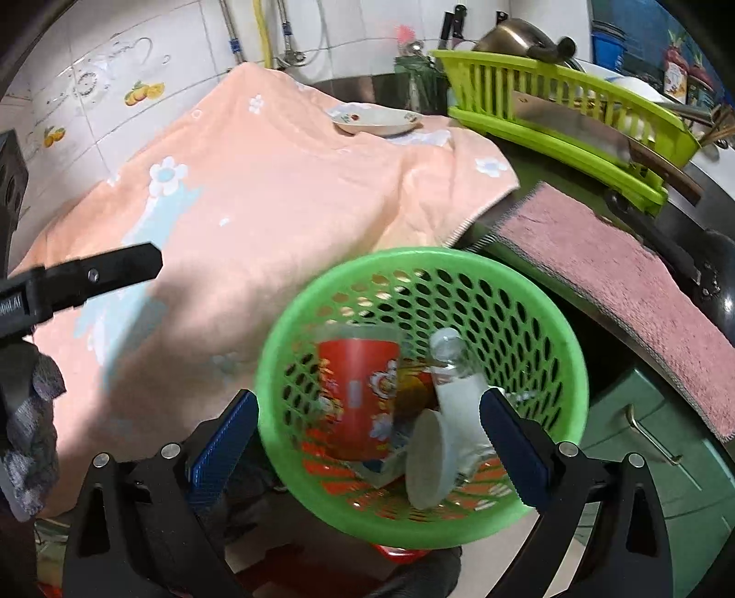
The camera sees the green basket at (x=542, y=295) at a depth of 22.4 cm.
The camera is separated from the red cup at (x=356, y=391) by 22.0 cm.
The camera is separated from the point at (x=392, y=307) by 32.9 cm.
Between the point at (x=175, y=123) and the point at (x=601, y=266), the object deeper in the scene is the point at (x=175, y=123).
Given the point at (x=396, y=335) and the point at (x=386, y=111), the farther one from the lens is the point at (x=386, y=111).
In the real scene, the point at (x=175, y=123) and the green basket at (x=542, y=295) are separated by 74.7 cm, point to point.
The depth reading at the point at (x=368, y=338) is 23.2 cm.
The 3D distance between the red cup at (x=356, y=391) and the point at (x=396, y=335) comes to 6.1 cm.
